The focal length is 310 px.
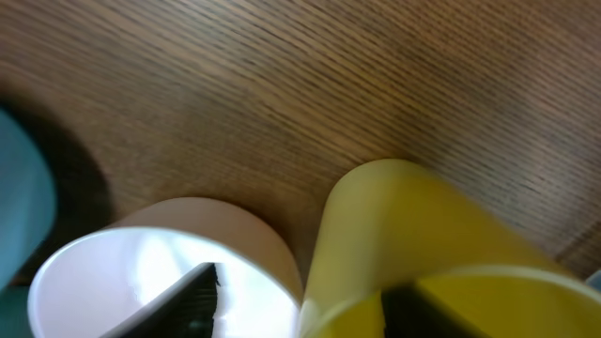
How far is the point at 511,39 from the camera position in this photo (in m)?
0.116

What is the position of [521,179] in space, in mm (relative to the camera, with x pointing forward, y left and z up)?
(138, -100, -5)

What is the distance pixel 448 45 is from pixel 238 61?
0.275 ft

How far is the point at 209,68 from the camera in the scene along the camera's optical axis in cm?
12.6

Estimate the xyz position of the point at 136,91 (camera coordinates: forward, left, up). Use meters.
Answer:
(0.132, 0.072, 0.034)

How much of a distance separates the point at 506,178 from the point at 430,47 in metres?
0.070

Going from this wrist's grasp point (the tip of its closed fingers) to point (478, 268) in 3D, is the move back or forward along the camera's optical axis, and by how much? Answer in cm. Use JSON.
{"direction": "back", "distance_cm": 3.7}

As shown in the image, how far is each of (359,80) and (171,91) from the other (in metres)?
0.080

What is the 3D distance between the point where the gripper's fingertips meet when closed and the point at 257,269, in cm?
1.9

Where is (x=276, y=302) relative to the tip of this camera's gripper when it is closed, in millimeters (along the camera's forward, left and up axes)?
(77, 13, -42)

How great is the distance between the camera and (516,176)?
13.7cm

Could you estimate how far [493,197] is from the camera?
0.465 feet

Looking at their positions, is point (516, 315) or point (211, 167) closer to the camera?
point (516, 315)

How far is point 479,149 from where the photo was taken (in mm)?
133

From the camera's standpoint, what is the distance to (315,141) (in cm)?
13.6

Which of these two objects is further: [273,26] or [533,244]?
[533,244]

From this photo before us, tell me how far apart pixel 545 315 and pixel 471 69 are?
3.50 inches

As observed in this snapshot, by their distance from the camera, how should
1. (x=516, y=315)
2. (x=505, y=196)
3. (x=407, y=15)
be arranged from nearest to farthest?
(x=516, y=315)
(x=407, y=15)
(x=505, y=196)

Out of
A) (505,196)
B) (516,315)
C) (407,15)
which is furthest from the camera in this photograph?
(505,196)

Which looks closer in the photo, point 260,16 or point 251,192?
point 260,16

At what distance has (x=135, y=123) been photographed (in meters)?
0.137

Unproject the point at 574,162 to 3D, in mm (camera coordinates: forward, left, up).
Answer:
(133, -120, 3)

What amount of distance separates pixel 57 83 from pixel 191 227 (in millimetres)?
91

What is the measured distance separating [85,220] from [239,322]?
0.336 feet

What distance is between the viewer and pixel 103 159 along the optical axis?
0.476 ft

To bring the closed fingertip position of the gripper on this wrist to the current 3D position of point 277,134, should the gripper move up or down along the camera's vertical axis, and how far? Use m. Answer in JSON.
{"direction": "up", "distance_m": 0.049}

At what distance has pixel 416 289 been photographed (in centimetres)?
7.3
